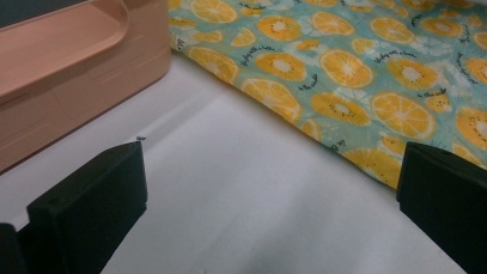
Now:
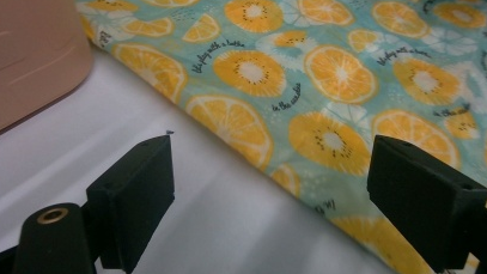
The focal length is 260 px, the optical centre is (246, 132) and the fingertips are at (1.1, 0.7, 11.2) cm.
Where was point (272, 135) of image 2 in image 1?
[300, 102]
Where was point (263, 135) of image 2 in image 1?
[295, 102]
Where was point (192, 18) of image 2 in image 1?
[235, 31]
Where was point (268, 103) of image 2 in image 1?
[295, 85]
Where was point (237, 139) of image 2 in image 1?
[277, 104]
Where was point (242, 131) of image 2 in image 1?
[280, 99]
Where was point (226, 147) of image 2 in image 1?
[269, 112]
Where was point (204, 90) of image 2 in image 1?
[252, 75]
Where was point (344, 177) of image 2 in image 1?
[350, 126]
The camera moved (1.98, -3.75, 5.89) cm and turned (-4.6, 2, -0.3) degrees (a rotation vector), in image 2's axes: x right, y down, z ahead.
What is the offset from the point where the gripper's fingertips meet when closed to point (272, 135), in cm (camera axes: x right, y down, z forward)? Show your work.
Same point in image 1: (300, 102)
Lens distortion: small
With the camera's turn undone = (300, 102) rotated by (4.6, -2, 0.3) degrees = (291, 81)
Shift in y = 81 - 135 = -54 px
Pixels from centre = 81 - 132 = -51 px
Depth = (focal length × move down - pixels from centre × move ahead) / shift = (260 × (-3.75) - (-51) × 5.89) / (-54) = (-975 - (-300.39)) / (-54) = -674.61 / (-54) = 12.5 cm
Right of the camera = (x - centre x) × depth / focal length = (272 - 246) × 12.5 / 260 = 1.2 cm
Down from the camera = (y - centre y) × depth / focal length = (135 - 132) × 12.5 / 260 = 0.1 cm
Offset = (right, down, depth) - fingertips = (1.2, 0.1, 12.5) - (1.1, 0.7, 11.2) = (0.1, -0.6, 1.3) cm
Between the fingers? maybe
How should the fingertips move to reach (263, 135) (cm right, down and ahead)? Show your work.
Same point in image 1: (295, 102)
Lens distortion: small
With the camera's turn undone = (295, 102) rotated by (4.6, -2, 0.3) degrees = (286, 81)
Shift in y = 81 - 135 = -54 px
Pixels from centre = 81 - 132 = -51 px
Depth = (focal length × move down - pixels from centre × move ahead) / shift = (260 × (-3.75) - (-51) × 5.89) / (-54) = (-975 - (-300.39)) / (-54) = -674.61 / (-54) = 12.5 cm
Right of the camera = (x - centre x) × depth / focal length = (263 - 246) × 12.5 / 260 = 0.8 cm
Down from the camera = (y - centre y) × depth / focal length = (135 - 132) × 12.5 / 260 = 0.1 cm
Offset = (right, down, depth) - fingertips = (0.8, 0.1, 12.5) - (1.1, 0.7, 11.2) = (-0.3, -0.6, 1.3) cm
Between the fingers? maybe
